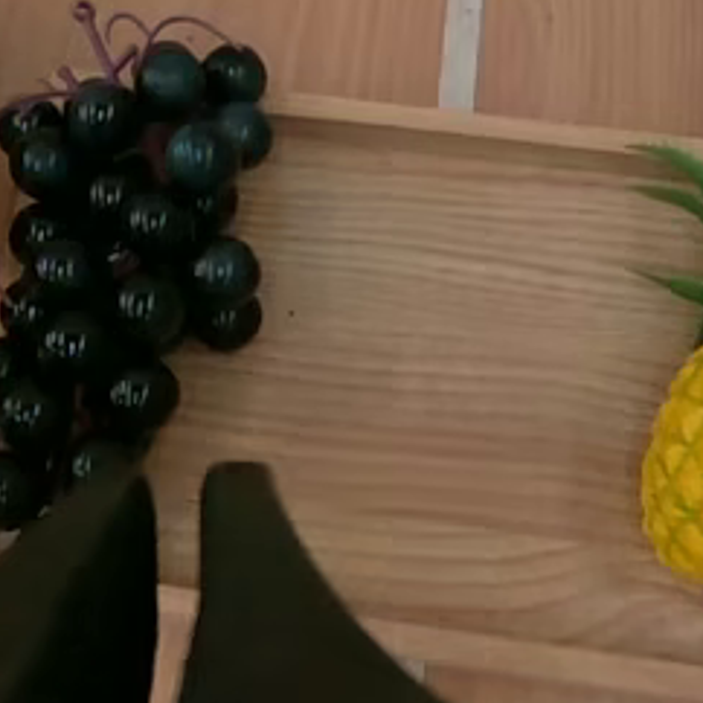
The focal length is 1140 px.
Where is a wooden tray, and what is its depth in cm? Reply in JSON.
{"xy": [451, 384], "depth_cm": 33.4}
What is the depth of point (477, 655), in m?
0.289
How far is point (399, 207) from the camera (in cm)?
35.8
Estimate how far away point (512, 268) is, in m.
0.348
